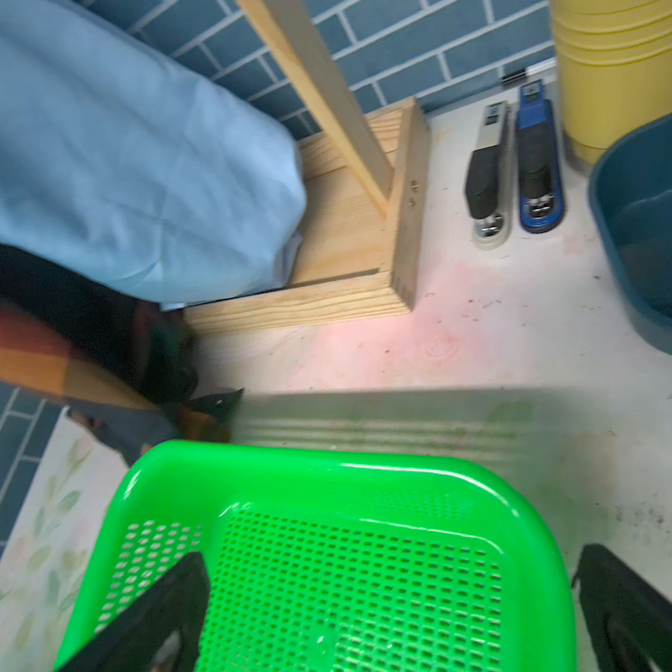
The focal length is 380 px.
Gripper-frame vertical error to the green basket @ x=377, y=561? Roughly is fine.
down by 196mm
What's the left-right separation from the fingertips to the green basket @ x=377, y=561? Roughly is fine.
left by 8mm
